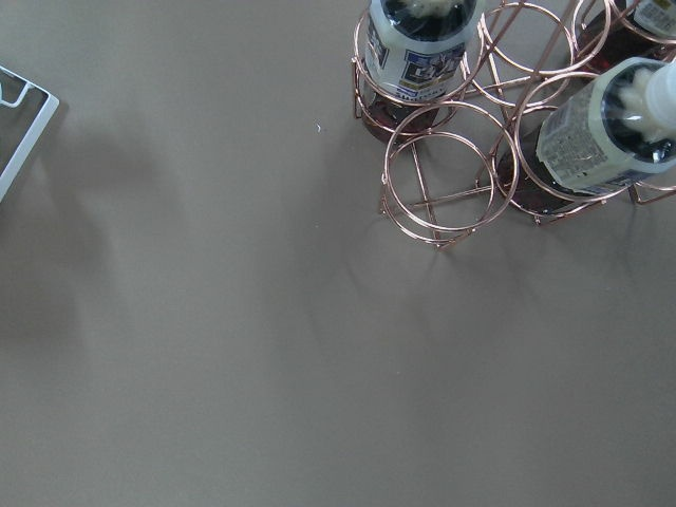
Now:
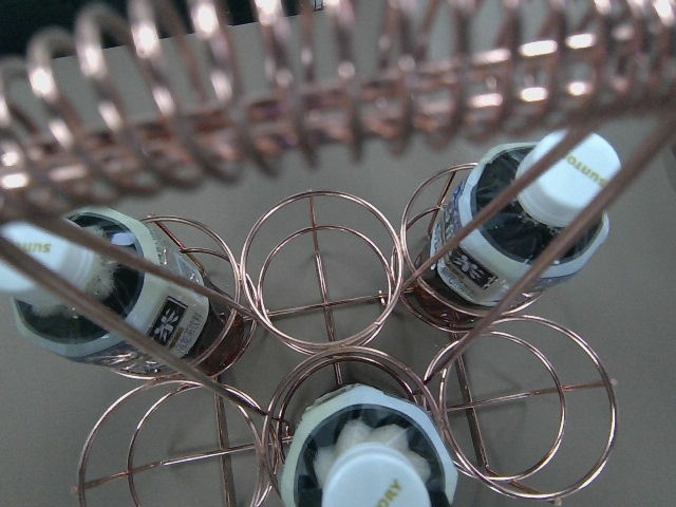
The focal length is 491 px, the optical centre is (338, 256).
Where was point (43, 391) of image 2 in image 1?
[277, 169]
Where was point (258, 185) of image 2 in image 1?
out of view
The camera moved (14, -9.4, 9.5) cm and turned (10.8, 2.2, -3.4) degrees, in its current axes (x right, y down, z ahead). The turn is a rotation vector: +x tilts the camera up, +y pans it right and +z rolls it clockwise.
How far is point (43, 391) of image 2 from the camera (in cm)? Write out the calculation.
In image 1: (277, 169)
Lens distortion: small
Without the rotation = (277, 169) rotated by (-10.8, -2.2, 3.4) degrees = (261, 258)
Parallax in x = 261 - 43 = 218 px
Pixels from centre = 261 - 338 = -77 px
Depth = (focal length · move right - pixels from centre · move ahead) / parallax = (491 · 14 - (-77) · 9.5) / 218 = (6874 - (-731.5)) / 218 = 7605.5 / 218 = 34.9 cm
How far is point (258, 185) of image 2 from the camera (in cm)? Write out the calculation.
In image 1: out of view, so can't triangulate
Estimated depth ≈ 39.6 cm
